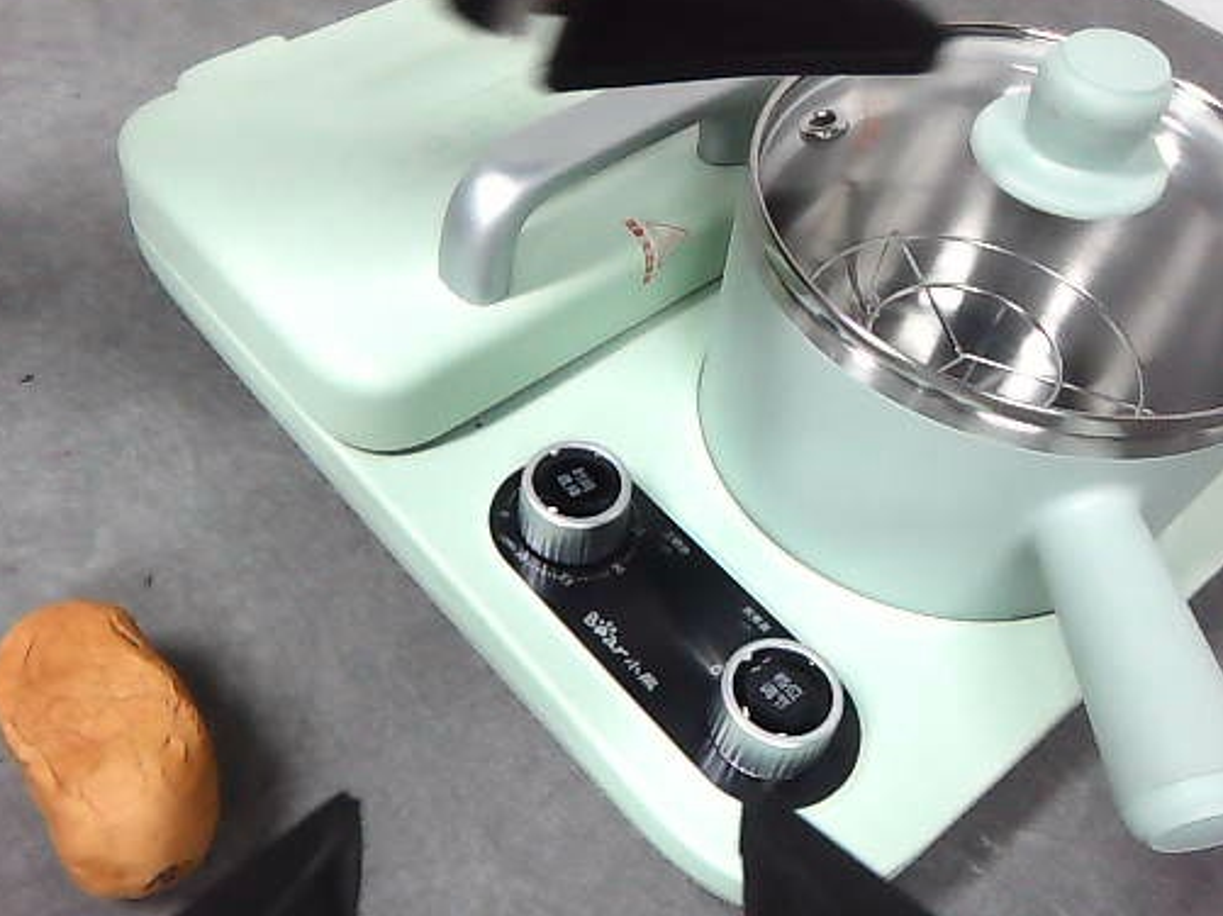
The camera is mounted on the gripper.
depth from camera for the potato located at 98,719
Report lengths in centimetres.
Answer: 30.8 centimetres
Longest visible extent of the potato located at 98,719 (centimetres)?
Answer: 8.9 centimetres
